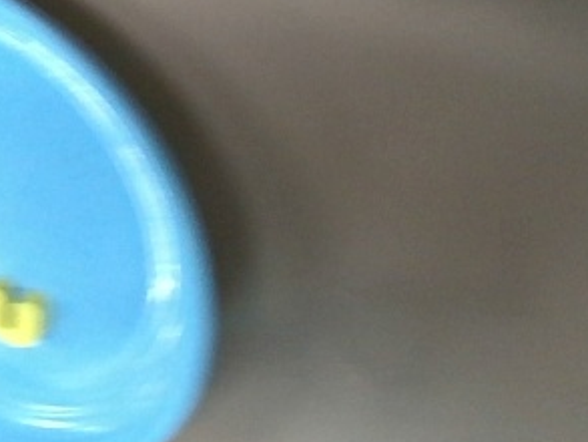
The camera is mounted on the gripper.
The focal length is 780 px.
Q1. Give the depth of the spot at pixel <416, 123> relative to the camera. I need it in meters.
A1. 0.202 m

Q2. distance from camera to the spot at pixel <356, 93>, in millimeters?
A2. 203 mm

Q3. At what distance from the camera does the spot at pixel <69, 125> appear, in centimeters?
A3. 22.6 cm

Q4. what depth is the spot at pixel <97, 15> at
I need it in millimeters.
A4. 211 mm

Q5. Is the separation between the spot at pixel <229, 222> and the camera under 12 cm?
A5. No

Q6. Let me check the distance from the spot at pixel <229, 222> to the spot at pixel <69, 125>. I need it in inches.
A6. 2.2 in

